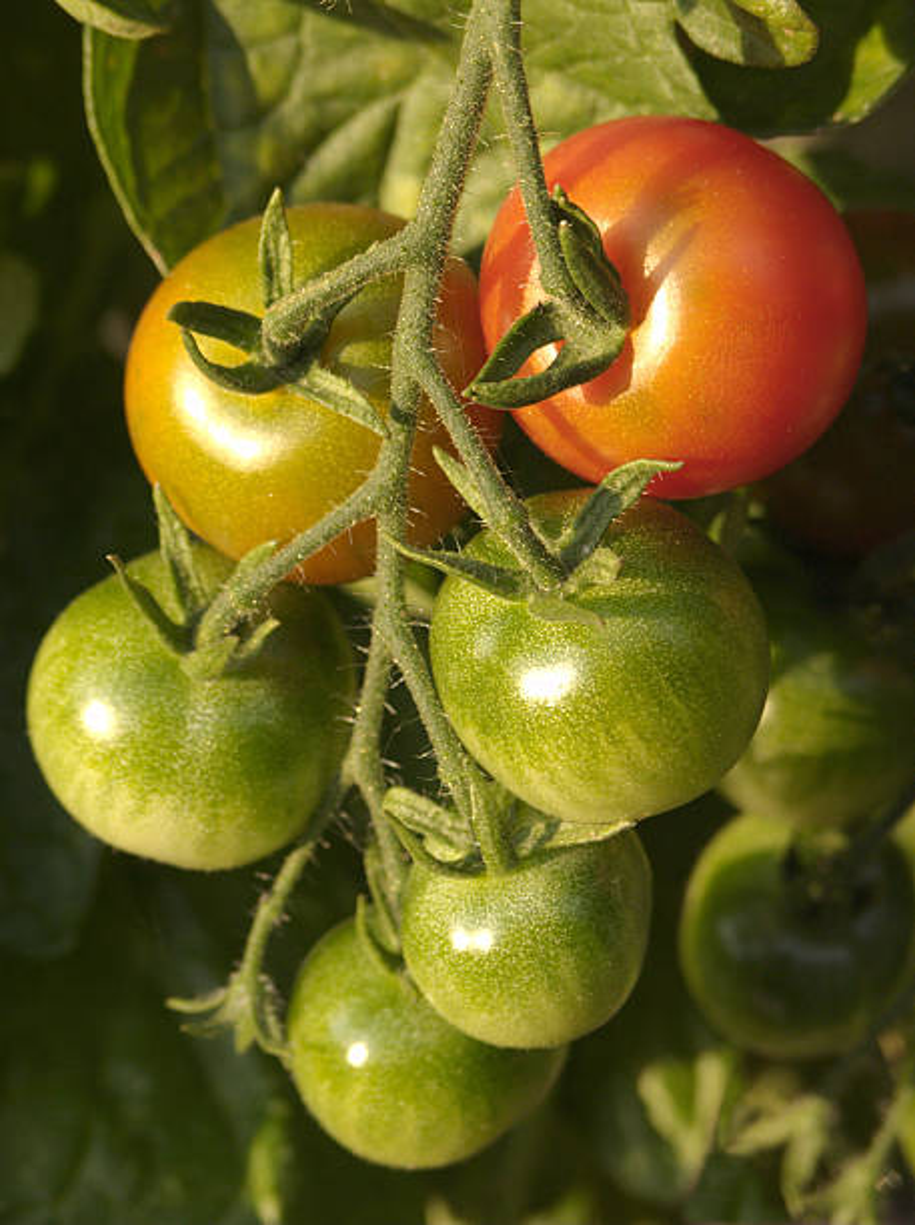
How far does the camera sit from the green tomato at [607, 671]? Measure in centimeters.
29.5 cm

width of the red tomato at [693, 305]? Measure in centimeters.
6.0 cm

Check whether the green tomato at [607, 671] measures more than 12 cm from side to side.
no

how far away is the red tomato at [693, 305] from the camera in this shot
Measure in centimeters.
30.4 cm

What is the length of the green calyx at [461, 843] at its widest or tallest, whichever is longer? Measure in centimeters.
4.0 cm

